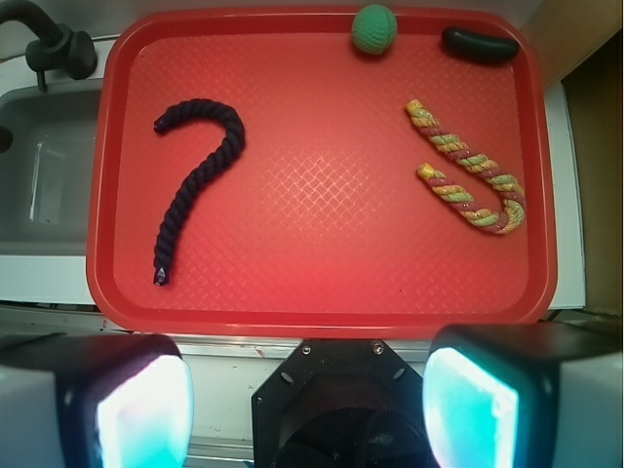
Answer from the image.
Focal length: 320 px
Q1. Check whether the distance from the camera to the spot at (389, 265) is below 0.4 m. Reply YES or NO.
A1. YES.

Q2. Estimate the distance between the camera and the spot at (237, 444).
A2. 0.282 m.

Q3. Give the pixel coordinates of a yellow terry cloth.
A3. Yellow terry cloth not found.

